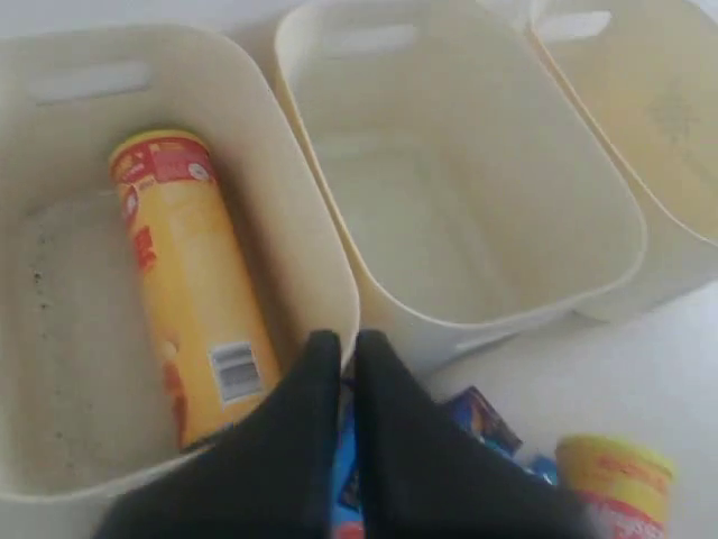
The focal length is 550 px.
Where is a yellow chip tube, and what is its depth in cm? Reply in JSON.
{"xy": [191, 282], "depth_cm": 33.1}
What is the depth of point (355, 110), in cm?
47.2
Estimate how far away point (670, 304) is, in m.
0.482
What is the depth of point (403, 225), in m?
0.466
